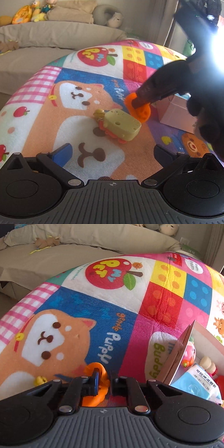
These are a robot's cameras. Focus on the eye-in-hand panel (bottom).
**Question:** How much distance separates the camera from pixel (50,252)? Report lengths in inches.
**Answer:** 28.9in.

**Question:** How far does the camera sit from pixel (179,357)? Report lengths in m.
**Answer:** 0.154m.

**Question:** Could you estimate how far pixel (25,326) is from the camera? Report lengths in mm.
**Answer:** 204mm.

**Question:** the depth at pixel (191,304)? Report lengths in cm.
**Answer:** 28.5cm.

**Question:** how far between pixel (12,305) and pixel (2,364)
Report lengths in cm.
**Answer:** 108.0cm.

